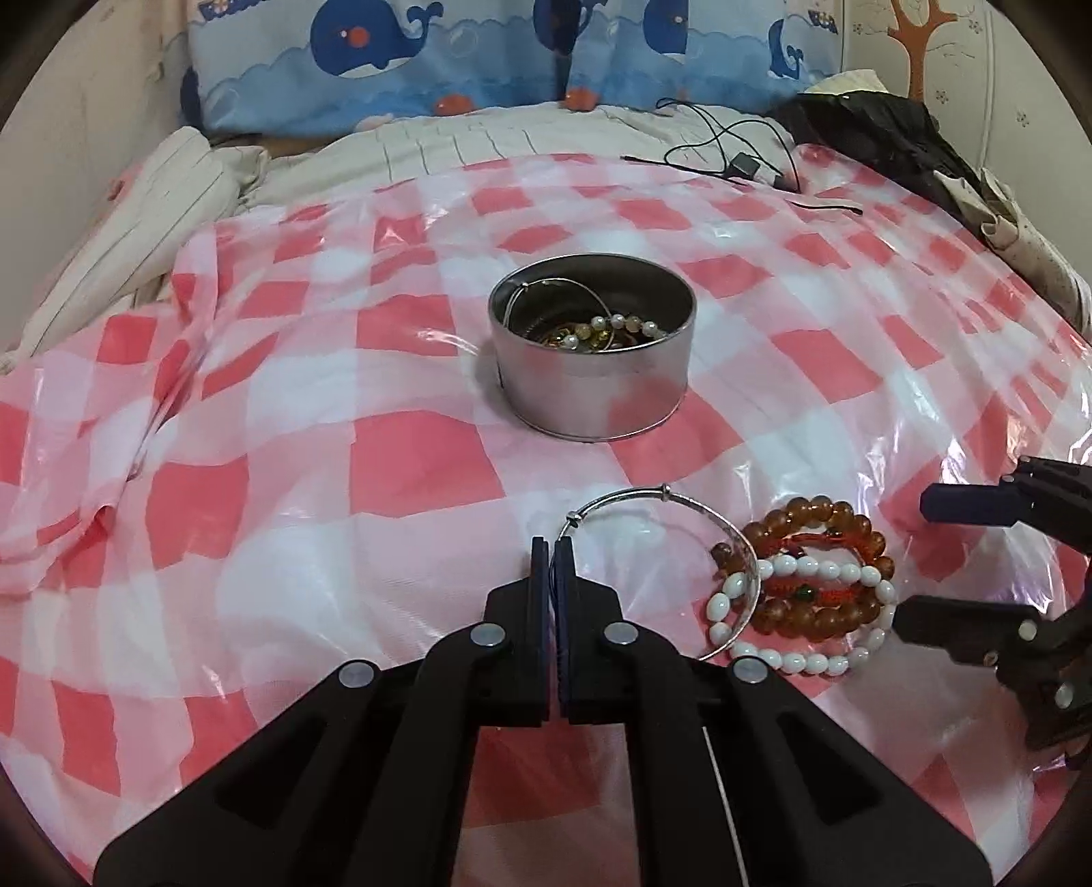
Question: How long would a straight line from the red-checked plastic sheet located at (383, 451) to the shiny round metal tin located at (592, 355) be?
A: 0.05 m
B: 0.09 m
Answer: B

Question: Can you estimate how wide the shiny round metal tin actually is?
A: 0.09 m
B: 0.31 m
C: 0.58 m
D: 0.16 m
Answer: A

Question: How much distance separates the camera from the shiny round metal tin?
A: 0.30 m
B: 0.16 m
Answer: B

